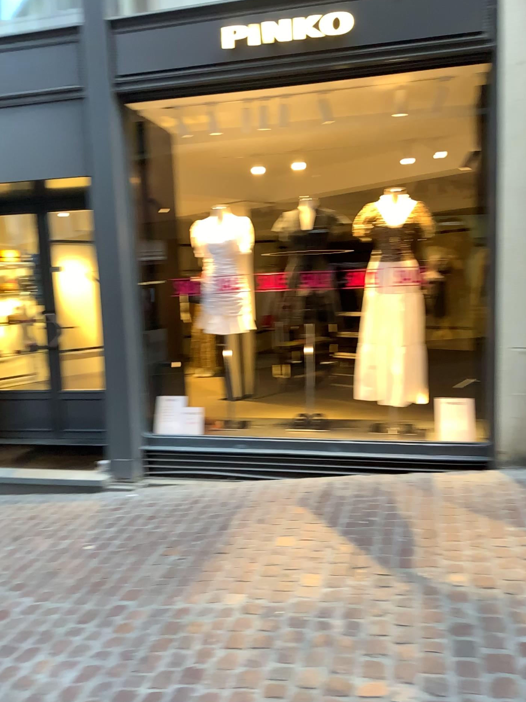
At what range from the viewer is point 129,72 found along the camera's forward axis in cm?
412

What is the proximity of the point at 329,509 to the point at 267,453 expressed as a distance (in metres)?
0.92

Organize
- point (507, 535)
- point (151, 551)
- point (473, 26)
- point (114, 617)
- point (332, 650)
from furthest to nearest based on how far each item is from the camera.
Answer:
1. point (473, 26)
2. point (151, 551)
3. point (507, 535)
4. point (114, 617)
5. point (332, 650)

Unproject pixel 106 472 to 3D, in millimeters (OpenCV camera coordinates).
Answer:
(-1176, 917, 4536)

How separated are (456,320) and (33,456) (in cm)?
338

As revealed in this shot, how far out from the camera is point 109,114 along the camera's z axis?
4.20 meters

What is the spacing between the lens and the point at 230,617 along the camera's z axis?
2.50 meters

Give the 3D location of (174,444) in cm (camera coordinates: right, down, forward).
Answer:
(-66, 70, 448)

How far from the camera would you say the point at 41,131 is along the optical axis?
431 centimetres

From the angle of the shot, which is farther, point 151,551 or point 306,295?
point 306,295

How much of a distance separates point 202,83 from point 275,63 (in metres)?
0.51

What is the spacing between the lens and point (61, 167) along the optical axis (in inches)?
170

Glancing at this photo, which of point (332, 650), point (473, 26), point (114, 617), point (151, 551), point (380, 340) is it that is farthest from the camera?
point (380, 340)

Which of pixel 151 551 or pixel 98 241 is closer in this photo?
pixel 151 551

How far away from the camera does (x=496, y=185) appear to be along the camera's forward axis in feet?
11.3

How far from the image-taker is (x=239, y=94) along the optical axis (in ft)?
13.5

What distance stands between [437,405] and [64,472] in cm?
283

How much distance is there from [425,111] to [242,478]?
9.91 feet

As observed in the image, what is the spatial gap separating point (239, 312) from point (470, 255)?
170cm

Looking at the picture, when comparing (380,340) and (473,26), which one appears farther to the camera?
(380,340)

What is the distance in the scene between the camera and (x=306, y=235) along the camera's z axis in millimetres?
4396

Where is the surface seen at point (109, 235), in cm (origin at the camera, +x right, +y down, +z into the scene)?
(-111, -83, 434)

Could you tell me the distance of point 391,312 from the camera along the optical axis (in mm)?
4289
